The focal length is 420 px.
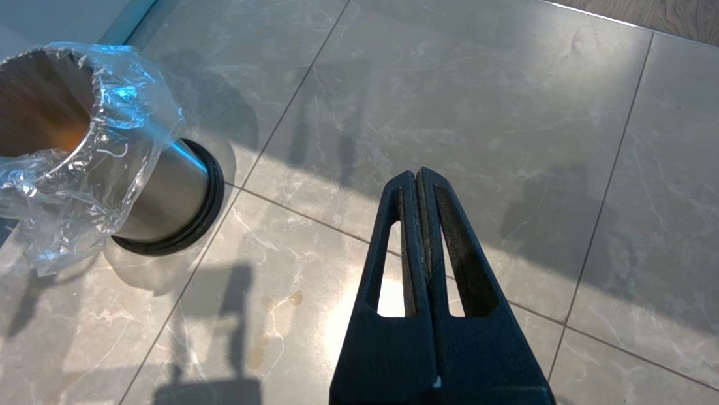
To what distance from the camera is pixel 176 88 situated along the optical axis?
0.83 metres

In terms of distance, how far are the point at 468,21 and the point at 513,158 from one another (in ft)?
0.97

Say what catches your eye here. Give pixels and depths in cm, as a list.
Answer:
- trash bin [166, 190]: 62.7 cm

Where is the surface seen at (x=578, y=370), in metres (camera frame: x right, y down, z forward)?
(0.313, 0.240, 0.575)

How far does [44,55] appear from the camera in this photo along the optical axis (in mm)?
532

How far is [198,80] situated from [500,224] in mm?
629

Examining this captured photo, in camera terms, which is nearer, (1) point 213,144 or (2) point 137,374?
(2) point 137,374

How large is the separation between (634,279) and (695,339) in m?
0.11

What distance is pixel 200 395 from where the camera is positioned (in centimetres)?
64.5

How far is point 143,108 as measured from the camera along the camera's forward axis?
1.765 ft

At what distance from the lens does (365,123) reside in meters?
0.75

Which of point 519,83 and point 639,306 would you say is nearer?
point 639,306

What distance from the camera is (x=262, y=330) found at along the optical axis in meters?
0.66

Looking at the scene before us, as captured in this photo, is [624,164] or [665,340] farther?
[624,164]

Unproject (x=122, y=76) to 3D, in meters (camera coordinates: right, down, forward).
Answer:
(-0.297, -0.158, 0.538)

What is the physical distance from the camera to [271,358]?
0.65 metres

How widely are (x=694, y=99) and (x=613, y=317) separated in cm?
40.9

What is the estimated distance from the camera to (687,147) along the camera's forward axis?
652 millimetres
